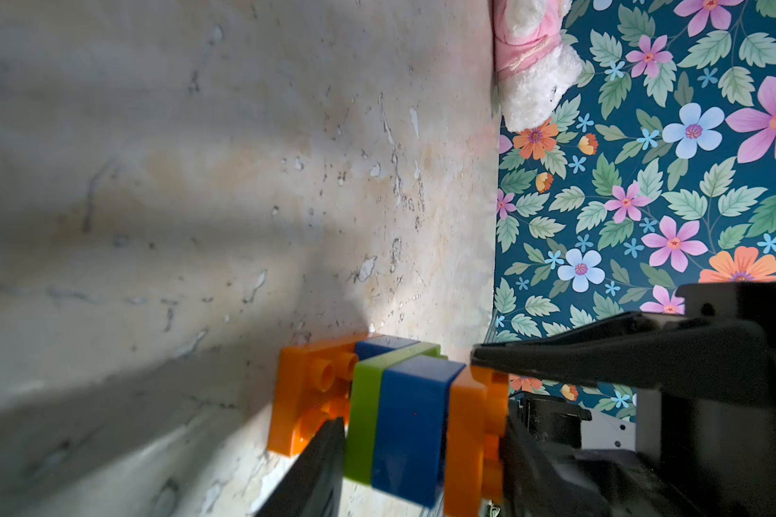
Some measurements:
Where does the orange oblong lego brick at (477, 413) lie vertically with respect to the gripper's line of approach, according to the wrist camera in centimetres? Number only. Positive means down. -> -1.1
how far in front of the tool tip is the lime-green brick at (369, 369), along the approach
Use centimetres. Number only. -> 0.9
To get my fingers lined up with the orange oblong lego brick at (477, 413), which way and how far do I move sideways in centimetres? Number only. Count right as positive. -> 1.4
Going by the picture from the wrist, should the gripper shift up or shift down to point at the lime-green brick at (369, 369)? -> up
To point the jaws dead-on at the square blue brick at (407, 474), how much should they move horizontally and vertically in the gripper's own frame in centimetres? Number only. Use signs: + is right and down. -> [-0.5, 0.7]
